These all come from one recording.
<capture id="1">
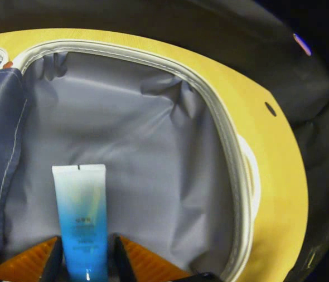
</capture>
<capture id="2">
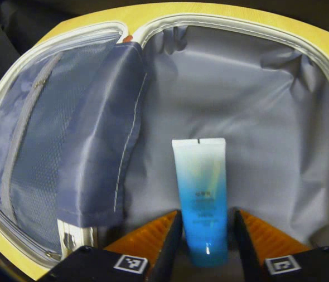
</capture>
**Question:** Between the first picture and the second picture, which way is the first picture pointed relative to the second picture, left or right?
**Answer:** right

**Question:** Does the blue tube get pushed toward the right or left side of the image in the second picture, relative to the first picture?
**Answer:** right

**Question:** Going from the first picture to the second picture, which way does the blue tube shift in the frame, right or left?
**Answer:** right

